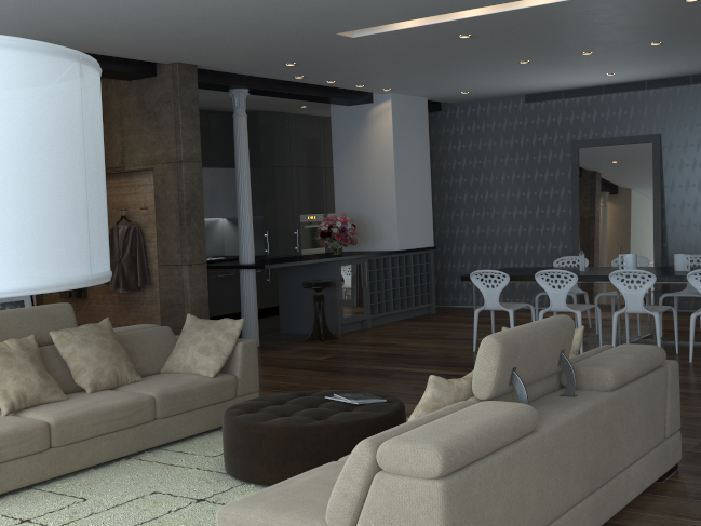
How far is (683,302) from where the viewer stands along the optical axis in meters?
12.3

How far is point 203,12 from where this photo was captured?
7079 millimetres

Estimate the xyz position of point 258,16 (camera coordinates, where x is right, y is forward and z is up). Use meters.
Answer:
(-0.71, 7.32, 1.90)

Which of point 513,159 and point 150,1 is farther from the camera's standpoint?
point 513,159

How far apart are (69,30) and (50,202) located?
661cm

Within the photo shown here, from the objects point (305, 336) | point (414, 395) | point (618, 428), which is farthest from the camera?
point (305, 336)

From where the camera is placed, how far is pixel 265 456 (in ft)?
16.7

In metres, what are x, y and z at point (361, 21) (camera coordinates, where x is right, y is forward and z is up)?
(0.09, 7.67, 1.95)

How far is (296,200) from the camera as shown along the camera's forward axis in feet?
47.3

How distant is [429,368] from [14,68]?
762 centimetres

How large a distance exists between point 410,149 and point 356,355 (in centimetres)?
399

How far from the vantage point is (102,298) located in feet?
33.7

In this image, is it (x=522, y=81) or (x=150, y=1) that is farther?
(x=522, y=81)

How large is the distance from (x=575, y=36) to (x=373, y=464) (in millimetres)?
6554

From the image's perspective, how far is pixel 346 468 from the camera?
10.7 ft

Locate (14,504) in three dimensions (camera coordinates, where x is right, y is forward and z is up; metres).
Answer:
(-1.74, 5.01, -1.25)

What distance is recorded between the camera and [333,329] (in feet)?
37.9

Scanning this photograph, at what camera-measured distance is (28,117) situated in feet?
4.51

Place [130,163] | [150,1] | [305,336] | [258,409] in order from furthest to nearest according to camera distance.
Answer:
[305,336] → [130,163] → [150,1] → [258,409]

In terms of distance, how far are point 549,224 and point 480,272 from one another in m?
4.04

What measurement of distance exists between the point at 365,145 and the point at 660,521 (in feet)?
29.1

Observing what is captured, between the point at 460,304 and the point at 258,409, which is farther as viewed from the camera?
the point at 460,304

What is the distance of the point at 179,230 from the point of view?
939 centimetres
